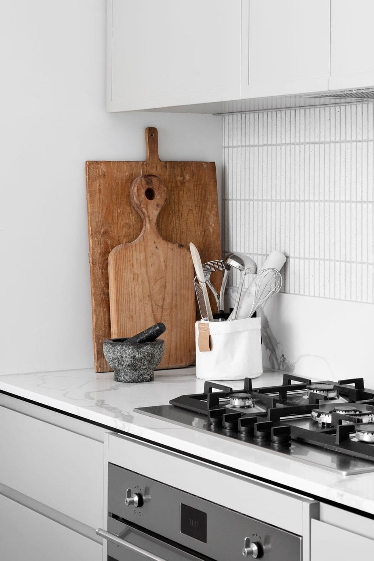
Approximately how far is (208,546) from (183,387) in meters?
0.61

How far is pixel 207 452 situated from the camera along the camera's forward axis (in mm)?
1495

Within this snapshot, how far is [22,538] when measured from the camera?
2100mm

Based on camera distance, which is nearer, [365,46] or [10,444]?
[365,46]

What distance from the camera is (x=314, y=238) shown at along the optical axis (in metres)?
2.15

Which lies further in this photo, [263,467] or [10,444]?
[10,444]

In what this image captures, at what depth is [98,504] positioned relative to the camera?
181 cm

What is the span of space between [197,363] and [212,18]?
86 centimetres

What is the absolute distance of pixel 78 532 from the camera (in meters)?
1.91

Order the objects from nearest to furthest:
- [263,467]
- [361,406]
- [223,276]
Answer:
[263,467], [361,406], [223,276]

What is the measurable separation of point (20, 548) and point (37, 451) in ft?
0.94

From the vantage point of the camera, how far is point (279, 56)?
1.74 m

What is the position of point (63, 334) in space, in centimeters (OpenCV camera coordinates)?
(-34, 15, 230)

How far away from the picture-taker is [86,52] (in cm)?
229

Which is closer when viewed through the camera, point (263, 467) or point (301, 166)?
point (263, 467)

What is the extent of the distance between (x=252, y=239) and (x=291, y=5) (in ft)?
2.68

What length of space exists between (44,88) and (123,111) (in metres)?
0.22

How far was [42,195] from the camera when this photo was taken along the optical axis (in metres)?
2.23

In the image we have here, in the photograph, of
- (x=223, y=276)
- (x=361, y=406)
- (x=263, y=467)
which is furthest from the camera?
(x=223, y=276)

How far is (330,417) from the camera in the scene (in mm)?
1575

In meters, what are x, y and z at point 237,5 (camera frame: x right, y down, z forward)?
(0.11, -0.62, 1.85)

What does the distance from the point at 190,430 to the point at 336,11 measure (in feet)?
2.83

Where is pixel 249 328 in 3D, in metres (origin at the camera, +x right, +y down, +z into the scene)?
(0.16, 0.12, 2.11)
